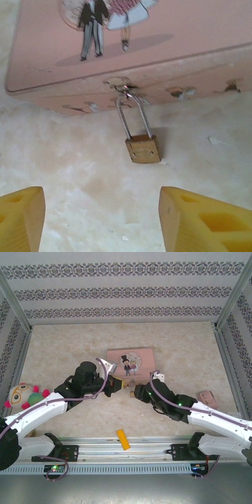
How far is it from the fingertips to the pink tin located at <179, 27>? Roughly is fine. About 132 millimetres.
